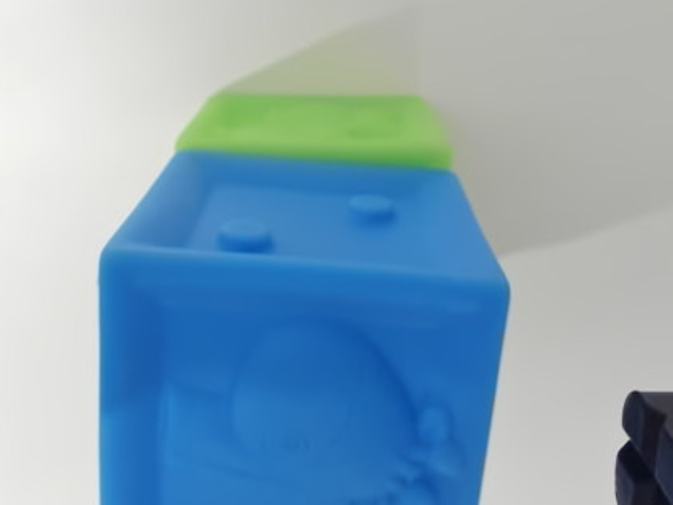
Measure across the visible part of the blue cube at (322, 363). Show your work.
Real span ≈ 5.3 cm
Edges: (102, 363), (497, 363)
Span in pixels = 497 - 102 = 395 px
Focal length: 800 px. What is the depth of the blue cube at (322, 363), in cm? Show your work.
Depth = focal length × real span / span in pixels = 800 × 5.3 / 395 = 10.7 cm
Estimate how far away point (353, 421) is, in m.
0.112
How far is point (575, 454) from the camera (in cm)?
23.3
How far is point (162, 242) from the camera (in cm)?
11.0
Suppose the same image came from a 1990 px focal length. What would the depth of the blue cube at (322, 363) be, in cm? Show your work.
Depth = focal length × real span / span in pixels = 1990 × 5.3 / 395 = 26.7 cm
